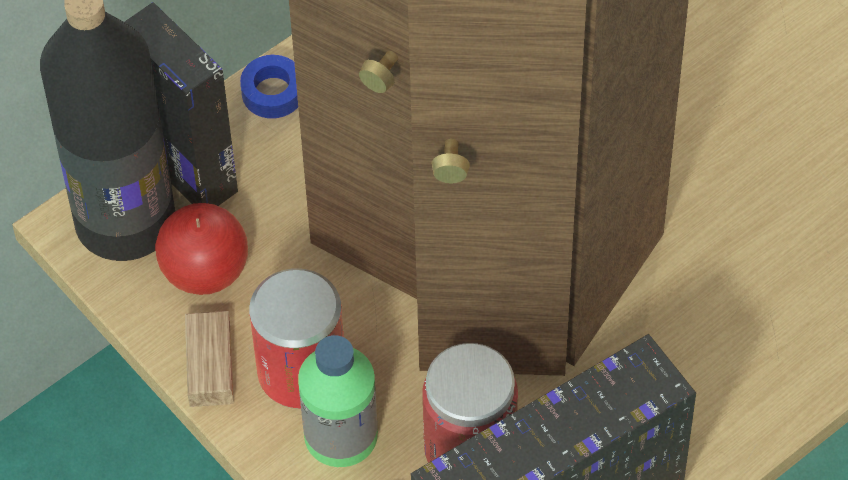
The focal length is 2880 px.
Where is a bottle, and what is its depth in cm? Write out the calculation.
Position in the image: (338, 403)
Opposite edges: (300, 403), (375, 398)
Size in the image = sqrt((375 - 300)**2 + (403 - 398)**2) = 75 px
Real size ~ 6.0 cm
Distance = focal length * real size / size in the image = 2880 * 6.0 / 75 = 230.4 cm
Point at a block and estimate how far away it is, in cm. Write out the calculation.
Position in the image: (209, 359)
Opposite edges: (206, 312), (210, 405)
Size in the image = sqrt((210 - 206)**2 + (405 - 312)**2) = 93 px
Real size ~ 8.1 cm
Distance = focal length * real size / size in the image = 2880 * 8.1 / 93 = 250.8 cm
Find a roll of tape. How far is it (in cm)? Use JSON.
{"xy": [264, 72], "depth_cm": 255.2}
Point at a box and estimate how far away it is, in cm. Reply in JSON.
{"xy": [189, 110], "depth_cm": 234.9}
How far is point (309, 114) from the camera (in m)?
2.291
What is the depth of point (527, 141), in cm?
210.1
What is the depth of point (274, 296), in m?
2.314
